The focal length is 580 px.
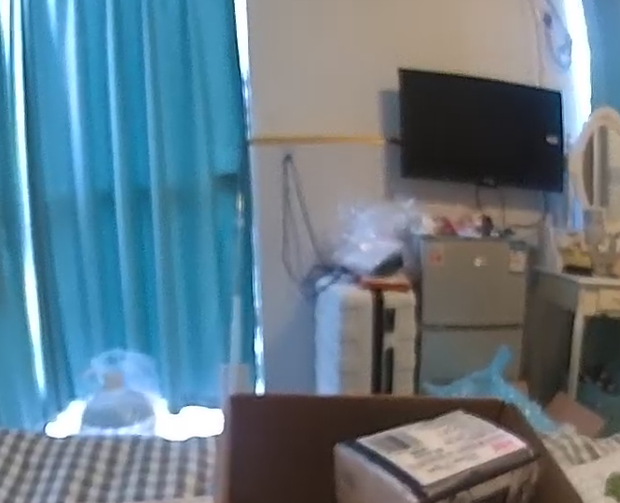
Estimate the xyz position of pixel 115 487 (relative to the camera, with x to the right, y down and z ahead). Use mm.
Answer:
(-168, 204, 450)

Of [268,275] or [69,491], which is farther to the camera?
[268,275]

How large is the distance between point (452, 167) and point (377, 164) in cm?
29.0

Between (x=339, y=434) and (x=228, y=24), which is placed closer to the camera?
(x=339, y=434)

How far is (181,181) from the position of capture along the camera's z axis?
2191 millimetres

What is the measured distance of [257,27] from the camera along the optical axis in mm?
2128

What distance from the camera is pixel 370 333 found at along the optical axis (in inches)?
71.40

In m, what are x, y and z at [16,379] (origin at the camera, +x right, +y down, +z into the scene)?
(-1.071, 0.442, 1.873)

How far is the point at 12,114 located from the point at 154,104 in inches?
21.66

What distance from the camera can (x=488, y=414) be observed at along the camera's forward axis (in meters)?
0.41

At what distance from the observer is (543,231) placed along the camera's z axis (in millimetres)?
2205

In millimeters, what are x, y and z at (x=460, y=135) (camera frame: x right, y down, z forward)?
(583, -463, 2152)

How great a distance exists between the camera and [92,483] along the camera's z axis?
17.77 inches

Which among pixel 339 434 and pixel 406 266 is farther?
pixel 406 266

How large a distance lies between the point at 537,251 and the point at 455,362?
2.143 feet

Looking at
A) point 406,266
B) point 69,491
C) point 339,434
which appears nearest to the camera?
point 339,434

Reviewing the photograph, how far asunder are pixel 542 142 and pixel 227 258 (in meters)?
1.37

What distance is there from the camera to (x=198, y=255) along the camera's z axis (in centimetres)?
222.5

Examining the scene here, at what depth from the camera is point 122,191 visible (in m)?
2.14

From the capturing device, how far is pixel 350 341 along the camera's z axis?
1.81 meters

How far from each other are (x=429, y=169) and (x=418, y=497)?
196.5cm

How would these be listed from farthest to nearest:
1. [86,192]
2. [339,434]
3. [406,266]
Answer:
[86,192] > [406,266] > [339,434]

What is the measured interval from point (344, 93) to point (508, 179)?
710mm
